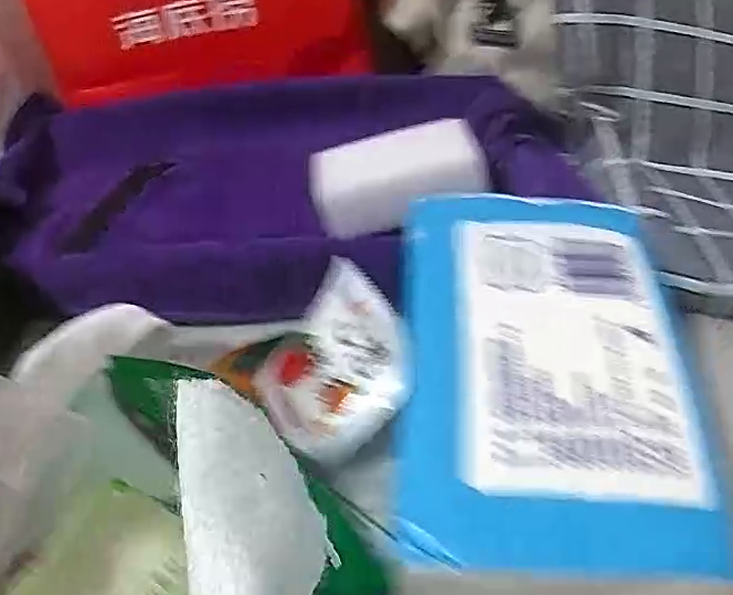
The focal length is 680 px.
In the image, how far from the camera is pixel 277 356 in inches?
10.47

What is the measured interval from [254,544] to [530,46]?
38.6 centimetres

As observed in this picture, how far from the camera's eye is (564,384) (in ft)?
0.594

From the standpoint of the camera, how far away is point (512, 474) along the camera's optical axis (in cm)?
15.9

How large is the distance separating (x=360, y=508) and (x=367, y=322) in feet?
0.213

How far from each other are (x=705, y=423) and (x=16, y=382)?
228mm

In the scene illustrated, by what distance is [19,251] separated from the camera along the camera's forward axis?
14.73 inches

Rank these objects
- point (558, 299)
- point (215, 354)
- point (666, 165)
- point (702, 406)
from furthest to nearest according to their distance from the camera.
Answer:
1. point (666, 165)
2. point (215, 354)
3. point (558, 299)
4. point (702, 406)

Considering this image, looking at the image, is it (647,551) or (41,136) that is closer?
(647,551)

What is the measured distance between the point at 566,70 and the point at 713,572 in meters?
0.297

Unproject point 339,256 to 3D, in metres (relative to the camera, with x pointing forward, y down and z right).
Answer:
(0.284, -0.017, -0.011)

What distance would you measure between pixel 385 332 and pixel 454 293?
3.2cm

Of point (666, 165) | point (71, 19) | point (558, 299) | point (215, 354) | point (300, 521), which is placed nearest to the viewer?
point (300, 521)

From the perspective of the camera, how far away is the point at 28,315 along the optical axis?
314 mm

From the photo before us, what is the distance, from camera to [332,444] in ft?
0.749

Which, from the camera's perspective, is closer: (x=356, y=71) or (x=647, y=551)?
(x=647, y=551)

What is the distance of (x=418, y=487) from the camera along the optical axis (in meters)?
0.159

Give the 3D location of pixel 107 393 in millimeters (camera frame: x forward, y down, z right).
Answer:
(222, 31, -89)

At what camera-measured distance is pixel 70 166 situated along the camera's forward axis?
45.7cm

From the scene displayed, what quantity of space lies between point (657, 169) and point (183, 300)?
0.274 metres

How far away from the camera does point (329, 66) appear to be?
1.474 feet

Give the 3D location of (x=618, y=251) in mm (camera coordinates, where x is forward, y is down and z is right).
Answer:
(230, -20, 89)

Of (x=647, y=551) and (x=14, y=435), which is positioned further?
(x=14, y=435)
